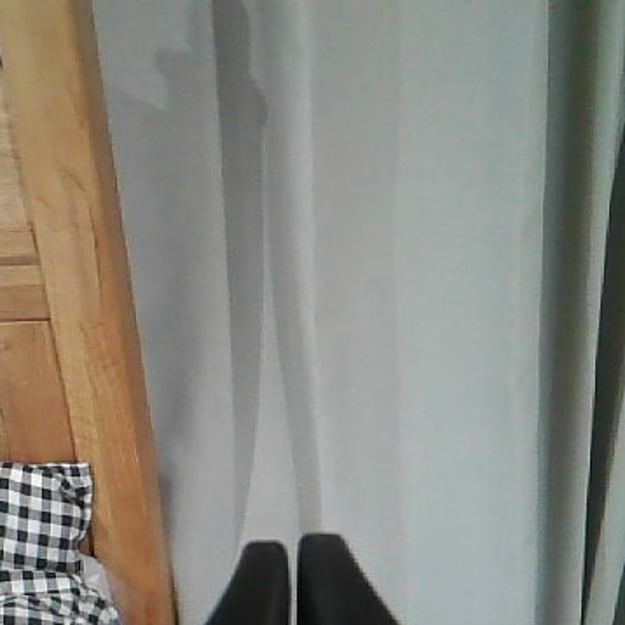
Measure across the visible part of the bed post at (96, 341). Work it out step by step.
Physical size: about 7.2 cm
Opposite edges: (57, 347), (136, 335)
Size in the image = sqrt((136 - 57)^2 + (347 - 335)^2) = 80 px
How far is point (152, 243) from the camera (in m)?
0.869
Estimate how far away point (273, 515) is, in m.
0.950
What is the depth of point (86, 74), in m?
0.695
